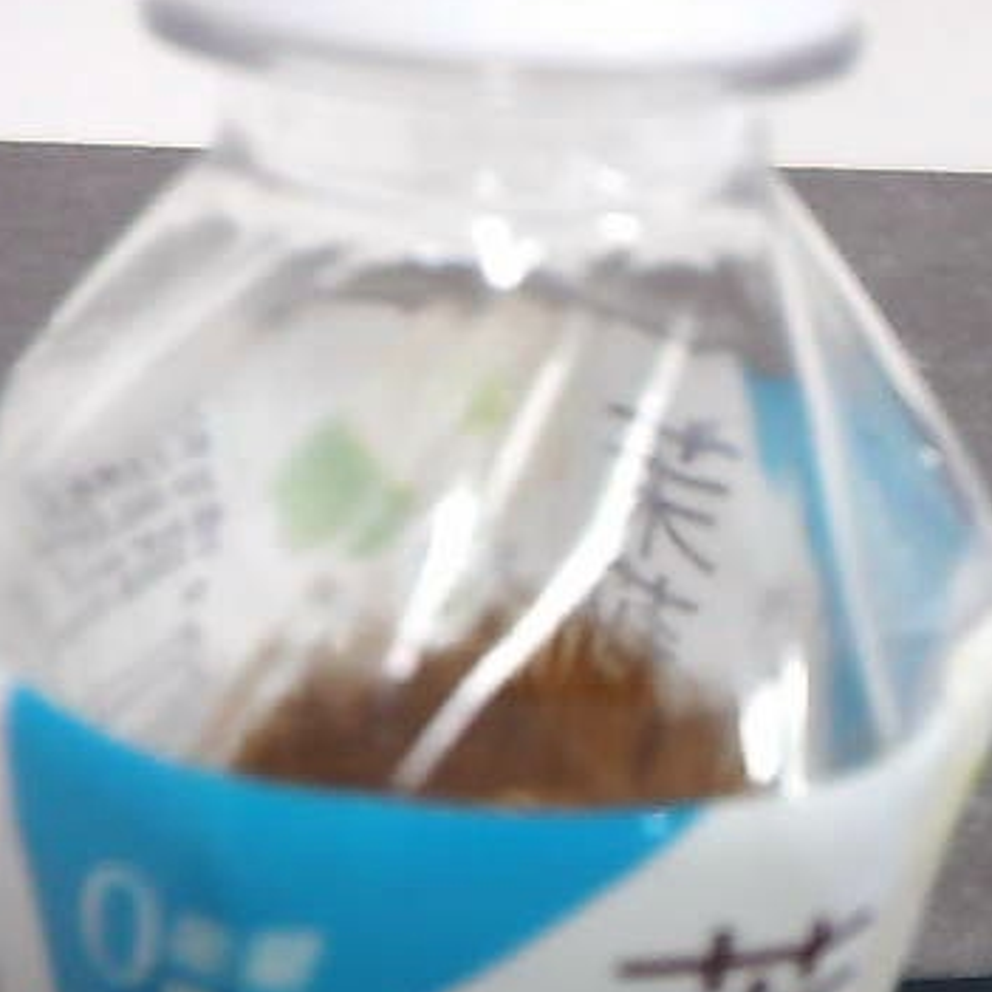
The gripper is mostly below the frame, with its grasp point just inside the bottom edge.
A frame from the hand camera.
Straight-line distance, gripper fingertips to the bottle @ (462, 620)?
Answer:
0.103 m
